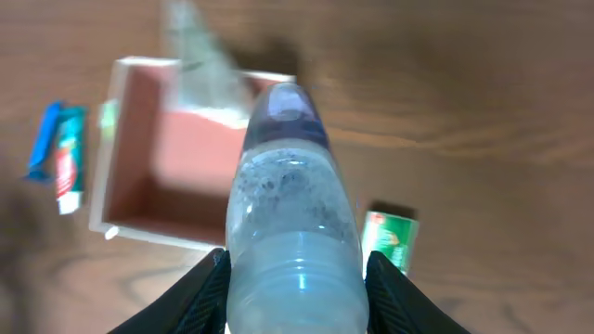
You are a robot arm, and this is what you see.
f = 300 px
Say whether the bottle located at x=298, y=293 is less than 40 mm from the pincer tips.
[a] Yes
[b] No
[a] Yes

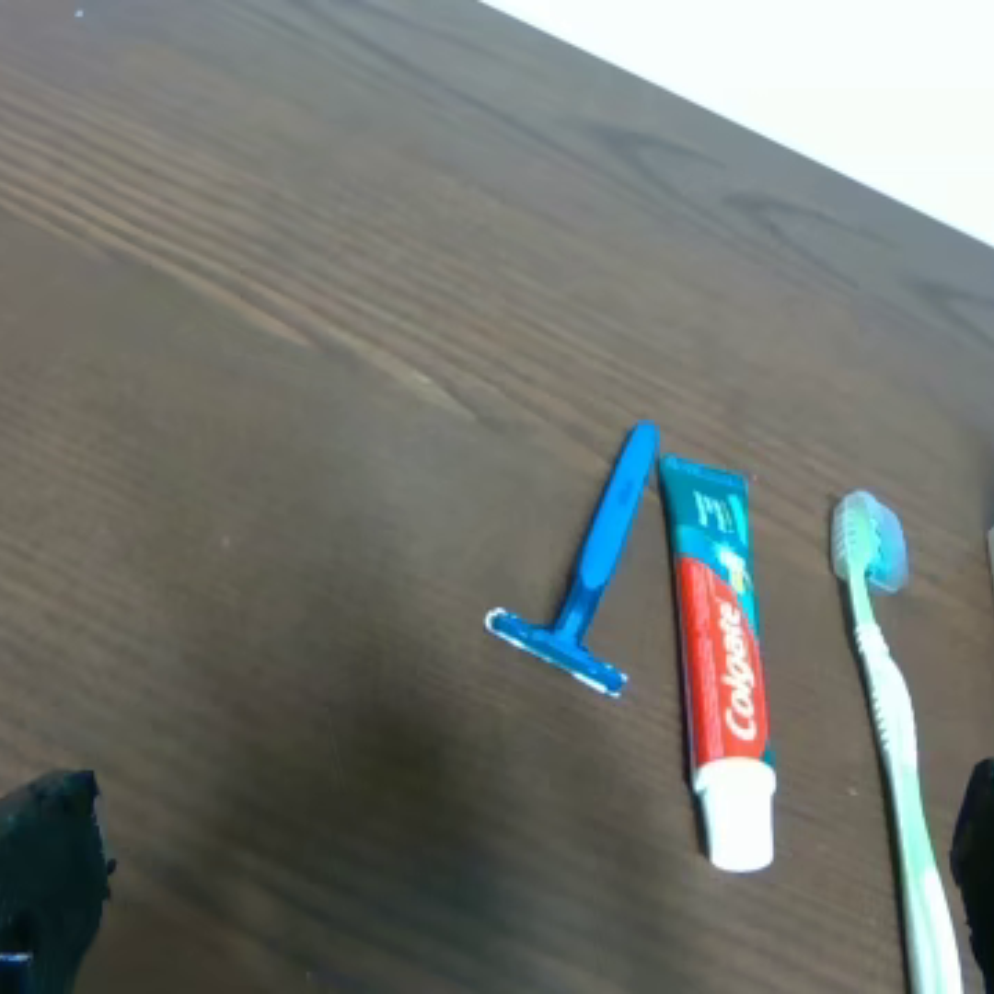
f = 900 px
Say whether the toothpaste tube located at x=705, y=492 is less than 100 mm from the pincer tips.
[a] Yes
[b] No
[b] No

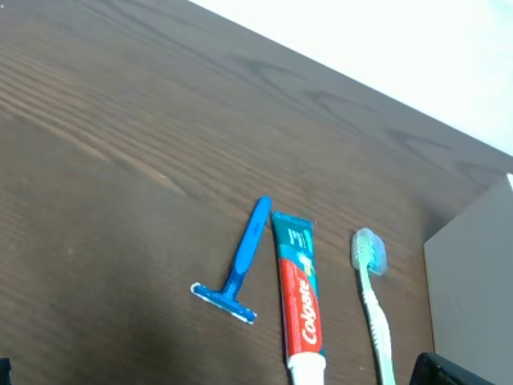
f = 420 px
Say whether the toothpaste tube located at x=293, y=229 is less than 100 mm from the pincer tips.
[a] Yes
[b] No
[b] No

